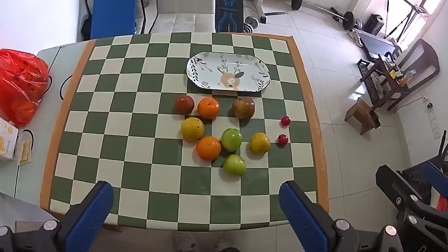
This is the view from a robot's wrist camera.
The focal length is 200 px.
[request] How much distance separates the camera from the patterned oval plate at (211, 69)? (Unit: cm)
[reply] I'd estimate 64.5cm.
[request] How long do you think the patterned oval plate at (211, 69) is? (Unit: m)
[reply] Best guess, 0.276m.
